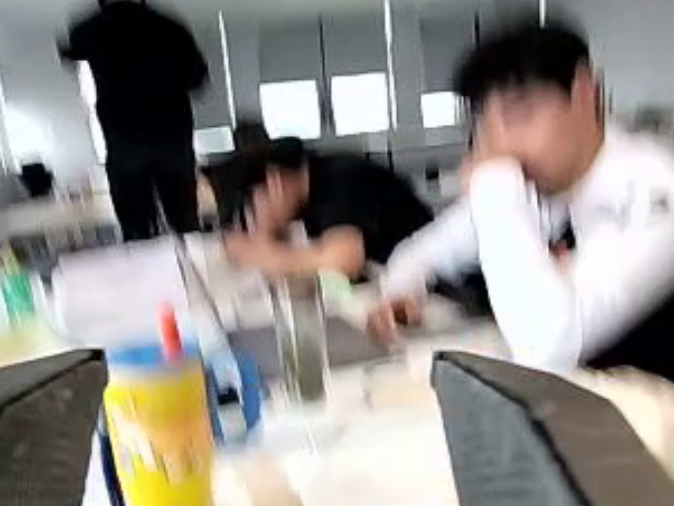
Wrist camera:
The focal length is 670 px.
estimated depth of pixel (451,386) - 9 cm
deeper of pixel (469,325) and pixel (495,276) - Pixel (469,325)
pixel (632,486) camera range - 6 cm
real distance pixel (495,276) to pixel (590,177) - 24 cm
